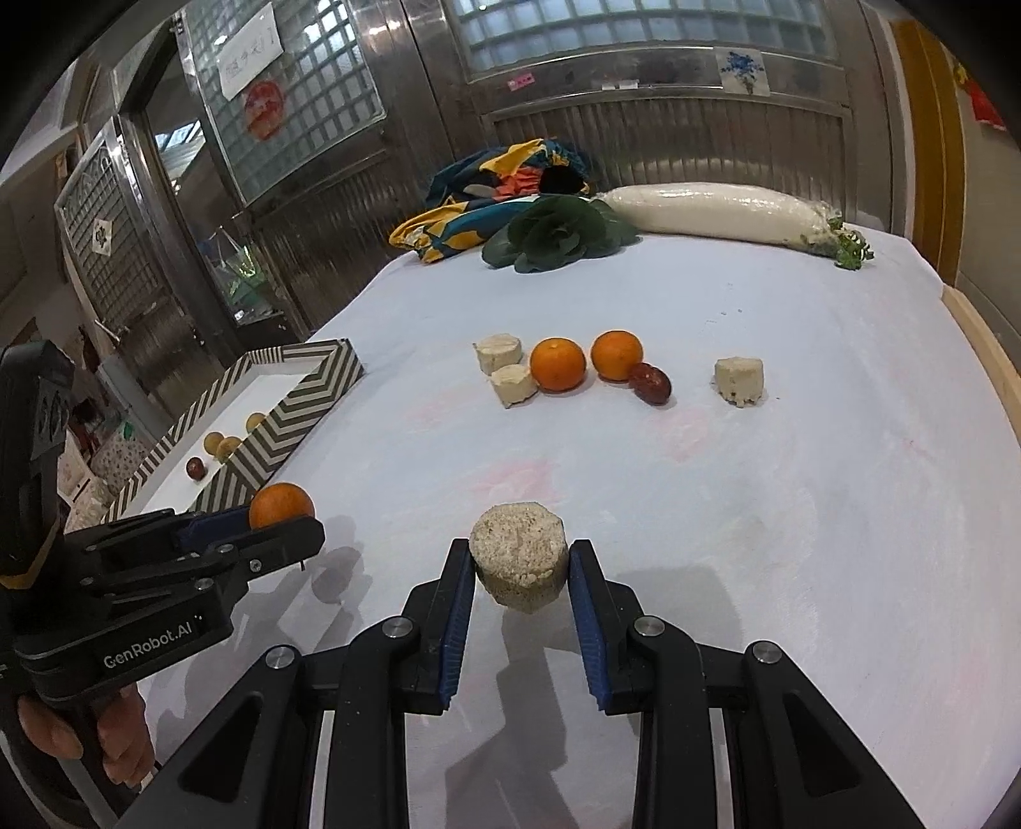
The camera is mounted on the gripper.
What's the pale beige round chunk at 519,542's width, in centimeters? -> 2.7 cm
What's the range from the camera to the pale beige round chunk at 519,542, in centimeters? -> Roughly 11.3 cm from the viewpoint.
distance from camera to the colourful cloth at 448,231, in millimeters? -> The depth is 495 mm.
